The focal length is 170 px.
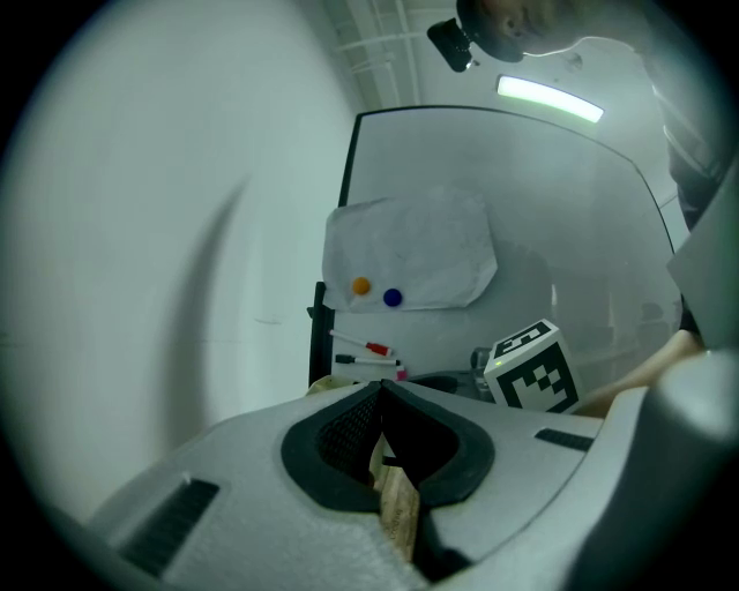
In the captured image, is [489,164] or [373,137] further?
[373,137]

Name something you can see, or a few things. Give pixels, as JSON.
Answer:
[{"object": "long ceiling strip light", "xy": [551, 101]}]

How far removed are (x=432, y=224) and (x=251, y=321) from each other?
0.54 metres

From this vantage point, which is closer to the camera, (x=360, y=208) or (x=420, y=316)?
(x=420, y=316)

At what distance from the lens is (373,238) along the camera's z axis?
0.30 metres

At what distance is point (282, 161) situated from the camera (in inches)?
21.76

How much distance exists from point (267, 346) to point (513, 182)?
795 millimetres

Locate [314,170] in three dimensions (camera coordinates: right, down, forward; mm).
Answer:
(-241, -516, 611)

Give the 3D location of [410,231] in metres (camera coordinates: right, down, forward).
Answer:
(0.063, -0.108, 0.281)

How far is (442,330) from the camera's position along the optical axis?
0.25 m

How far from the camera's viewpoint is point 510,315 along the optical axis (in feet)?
0.75

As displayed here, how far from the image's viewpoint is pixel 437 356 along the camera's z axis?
24.7 cm

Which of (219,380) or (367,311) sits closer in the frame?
(367,311)

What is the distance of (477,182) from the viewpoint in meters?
0.28

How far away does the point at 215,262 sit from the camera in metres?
0.36

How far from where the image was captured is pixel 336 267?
1.000 feet

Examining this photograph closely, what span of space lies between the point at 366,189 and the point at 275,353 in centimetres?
56.9

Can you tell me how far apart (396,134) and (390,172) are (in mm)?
158
